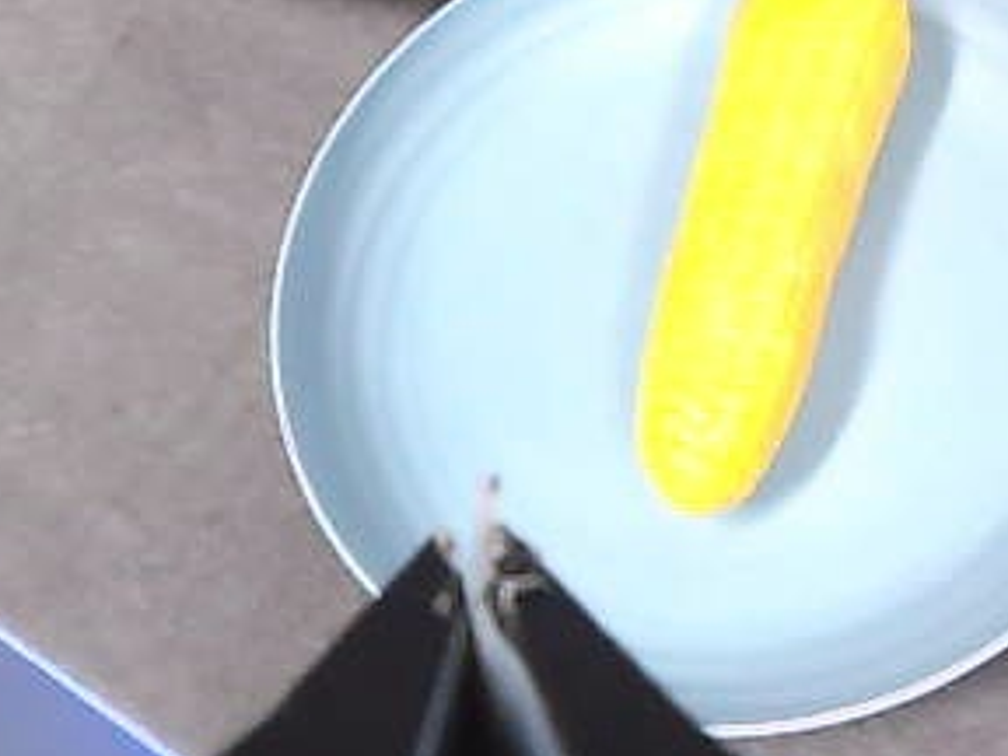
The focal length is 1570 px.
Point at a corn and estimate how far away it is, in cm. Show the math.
Pixel: (810, 78)
Edge pixels: (683, 208), (839, 258)
Size in pixels = √((839 - 683)² + (258 - 208)²) = 164 px
True size ≈ 3.4 cm
Depth = focal length × true size / size in pixels = 1570 × 3.4 / 164 = 32.5 cm
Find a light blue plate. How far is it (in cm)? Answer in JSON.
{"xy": [484, 218], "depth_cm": 38.3}
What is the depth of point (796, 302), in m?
0.321
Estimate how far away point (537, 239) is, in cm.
37.8
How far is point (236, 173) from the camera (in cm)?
41.6
